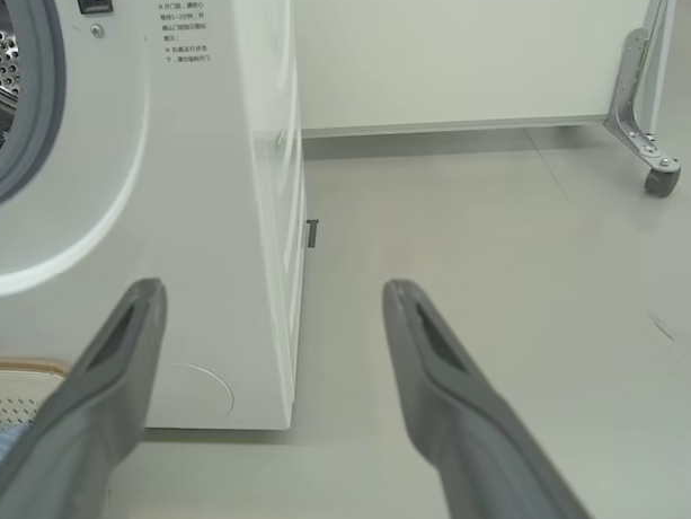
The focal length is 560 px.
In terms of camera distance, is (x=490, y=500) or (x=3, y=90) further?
(x=3, y=90)

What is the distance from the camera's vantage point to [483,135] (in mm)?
1223

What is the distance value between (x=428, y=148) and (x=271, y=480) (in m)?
0.801

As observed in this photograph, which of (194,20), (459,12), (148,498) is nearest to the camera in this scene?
(194,20)

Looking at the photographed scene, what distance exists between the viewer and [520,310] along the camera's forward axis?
79.0cm

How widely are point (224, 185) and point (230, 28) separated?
10.8cm

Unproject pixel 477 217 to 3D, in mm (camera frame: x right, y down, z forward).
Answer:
(208, -69, 976)

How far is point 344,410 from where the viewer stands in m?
0.651

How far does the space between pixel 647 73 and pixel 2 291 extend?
1070 mm

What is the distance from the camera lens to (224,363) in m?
0.520

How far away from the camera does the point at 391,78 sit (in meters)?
1.034

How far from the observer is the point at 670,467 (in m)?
0.599

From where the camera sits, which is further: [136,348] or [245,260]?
[245,260]

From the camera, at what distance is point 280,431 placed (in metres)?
0.622

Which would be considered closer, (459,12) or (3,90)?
(3,90)

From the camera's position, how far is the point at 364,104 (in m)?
1.060

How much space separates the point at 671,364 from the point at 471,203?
406 mm

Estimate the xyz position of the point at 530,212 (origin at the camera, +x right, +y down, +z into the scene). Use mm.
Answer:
(293, -76, 985)

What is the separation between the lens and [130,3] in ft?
1.122

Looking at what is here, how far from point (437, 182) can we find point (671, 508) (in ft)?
2.131

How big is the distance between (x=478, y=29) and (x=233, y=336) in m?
0.739

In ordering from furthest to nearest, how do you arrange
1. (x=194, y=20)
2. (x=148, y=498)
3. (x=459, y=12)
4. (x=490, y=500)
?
(x=459, y=12) > (x=148, y=498) > (x=194, y=20) > (x=490, y=500)

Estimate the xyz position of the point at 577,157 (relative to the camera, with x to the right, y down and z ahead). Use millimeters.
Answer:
(420, -188, 1138)
